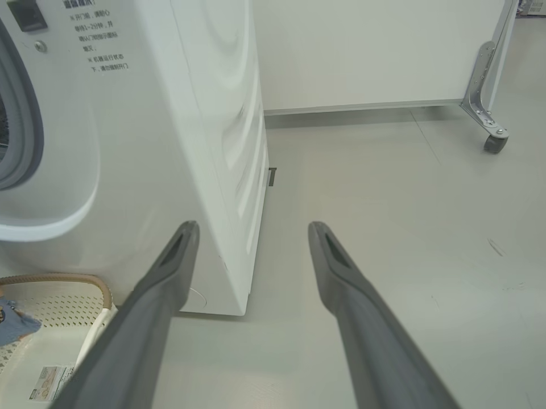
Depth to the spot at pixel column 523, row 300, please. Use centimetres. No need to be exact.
About 47 cm
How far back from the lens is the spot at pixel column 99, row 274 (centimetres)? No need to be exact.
About 38 cm
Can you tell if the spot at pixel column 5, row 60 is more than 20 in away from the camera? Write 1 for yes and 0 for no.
0
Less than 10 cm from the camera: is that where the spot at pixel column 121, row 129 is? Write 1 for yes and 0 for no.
0
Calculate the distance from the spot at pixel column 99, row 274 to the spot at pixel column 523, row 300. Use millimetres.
About 675 mm
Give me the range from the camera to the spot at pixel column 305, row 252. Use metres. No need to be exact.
About 0.58 m
